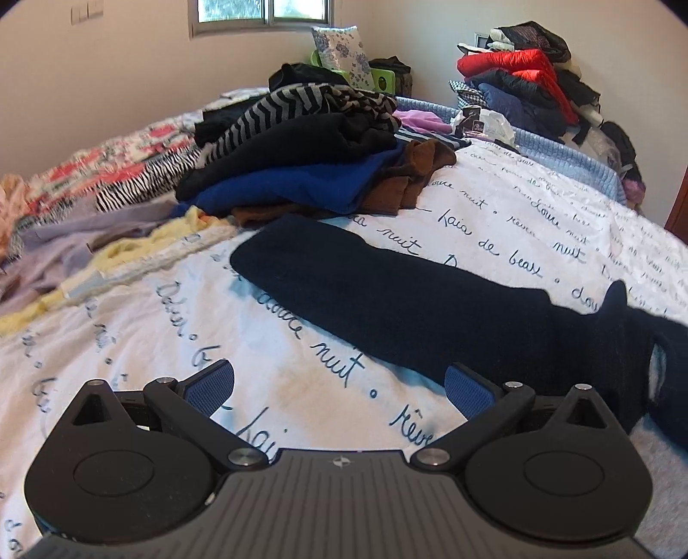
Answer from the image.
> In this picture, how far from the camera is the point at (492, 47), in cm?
137.2 cm
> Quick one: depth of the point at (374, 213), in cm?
32.4 cm
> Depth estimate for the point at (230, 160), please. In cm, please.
35.1 cm
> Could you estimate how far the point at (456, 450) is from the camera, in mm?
62 mm
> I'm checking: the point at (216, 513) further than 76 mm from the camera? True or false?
false
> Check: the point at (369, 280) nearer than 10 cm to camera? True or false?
false
